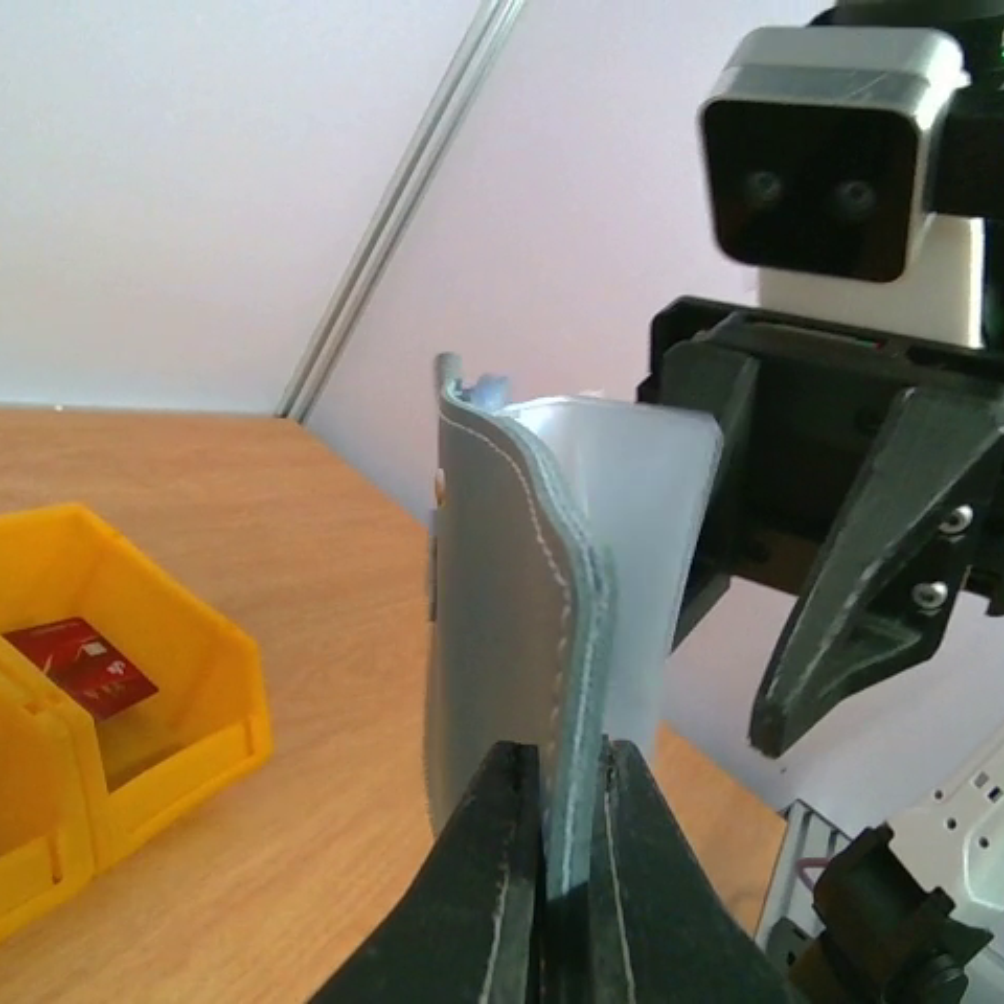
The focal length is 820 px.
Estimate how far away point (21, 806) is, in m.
0.33
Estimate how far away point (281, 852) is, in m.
0.44
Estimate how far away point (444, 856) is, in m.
0.07
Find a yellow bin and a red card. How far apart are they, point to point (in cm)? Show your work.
Yellow bin: at (26, 569), depth ~ 43.3 cm
Red card: at (67, 649), depth ~ 43.7 cm
Offset in the image plane ~ 4.8 cm
Depth offset = 43.7 - 43.3 = 0.4 cm
Straight-line distance = sqrt(offset in the image plane**2 + depth offset**2) = sqrt(4.8**2 + 0.4**2) = 4.8 cm
